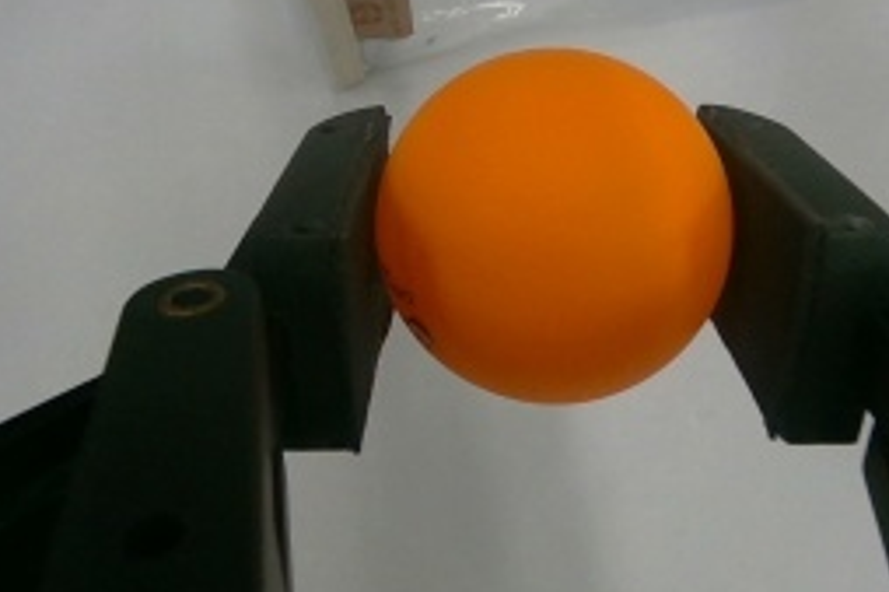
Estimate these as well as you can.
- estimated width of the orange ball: 41mm
